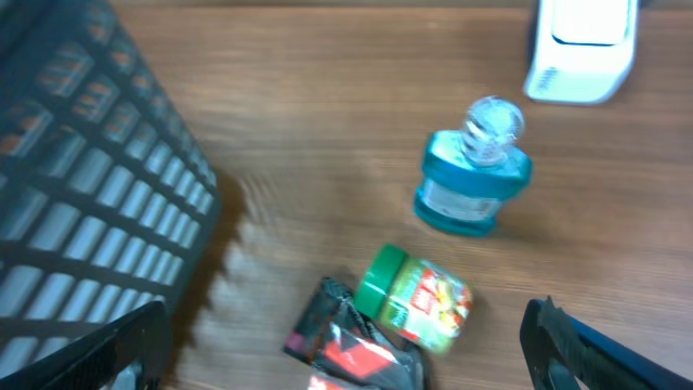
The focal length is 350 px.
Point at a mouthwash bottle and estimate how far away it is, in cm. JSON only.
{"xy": [478, 169], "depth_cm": 24.0}
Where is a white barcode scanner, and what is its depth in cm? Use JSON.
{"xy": [583, 34], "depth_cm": 36.1}
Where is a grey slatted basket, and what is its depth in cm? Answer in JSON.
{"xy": [112, 205], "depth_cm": 22.6}
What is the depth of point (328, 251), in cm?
36.6
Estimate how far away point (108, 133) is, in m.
0.211
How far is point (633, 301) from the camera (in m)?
0.316
